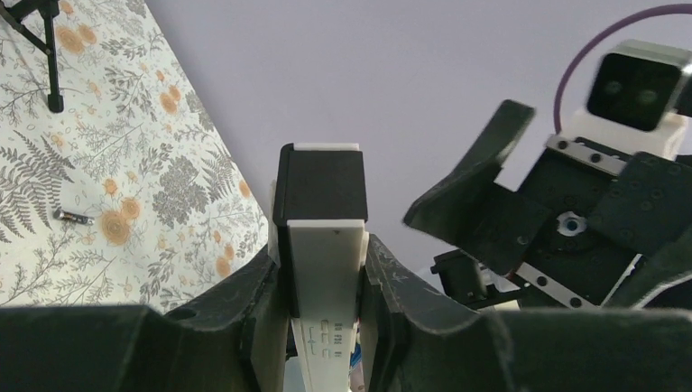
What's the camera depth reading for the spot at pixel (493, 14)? 69.5 centimetres
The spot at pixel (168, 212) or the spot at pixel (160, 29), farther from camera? the spot at pixel (160, 29)
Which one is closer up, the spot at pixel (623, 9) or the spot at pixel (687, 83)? the spot at pixel (687, 83)
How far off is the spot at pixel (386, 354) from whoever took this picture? 7.3 centimetres
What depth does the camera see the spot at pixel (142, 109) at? 60.2 centimetres
